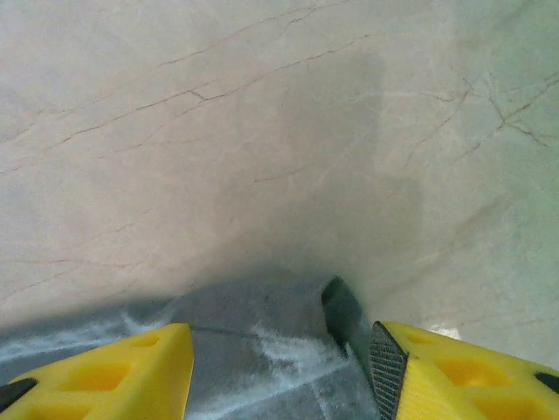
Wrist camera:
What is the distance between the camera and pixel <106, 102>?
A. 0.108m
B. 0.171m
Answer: A
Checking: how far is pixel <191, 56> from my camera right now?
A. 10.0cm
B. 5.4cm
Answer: A
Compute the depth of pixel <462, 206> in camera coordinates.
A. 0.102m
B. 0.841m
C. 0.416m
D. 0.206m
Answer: A
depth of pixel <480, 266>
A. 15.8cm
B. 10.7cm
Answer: B
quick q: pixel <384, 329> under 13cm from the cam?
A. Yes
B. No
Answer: A
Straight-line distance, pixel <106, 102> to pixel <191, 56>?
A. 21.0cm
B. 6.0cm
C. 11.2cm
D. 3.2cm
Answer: D
